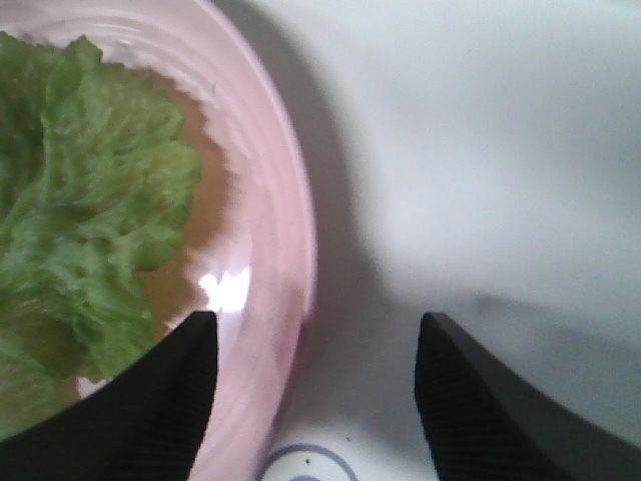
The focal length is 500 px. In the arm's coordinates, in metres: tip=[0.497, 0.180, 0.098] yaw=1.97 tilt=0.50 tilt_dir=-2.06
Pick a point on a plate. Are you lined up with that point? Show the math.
Plate: at (245, 265)
Where the gripper would land: (354, 323)
Gap right in the picture ≈ -0.034 m
Gap up in the picture ≈ 0.017 m
Picture right, in the arm's axes = (cos(yaw), sin(yaw)) = (cos(1.97), sin(1.97)) = (-0.389, 0.921)
Picture up, in the arm's axes = (-sin(yaw), cos(yaw)) = (-0.921, -0.389)
Move = gap right × picture right + gap up × picture up = -0.034 × (-0.389, 0.921) + 0.017 × (-0.921, -0.389) = (-0.002, -0.038) m
Goal = tip + move = (0.497, 0.180) + (-0.002, -0.038) = (0.495, 0.142) m
Distance to move = √((-0.002)² + (-0.038)²) = 0.038 m
Lined up (within 0.02 m)? 0.038 ≥ 0.02, so no
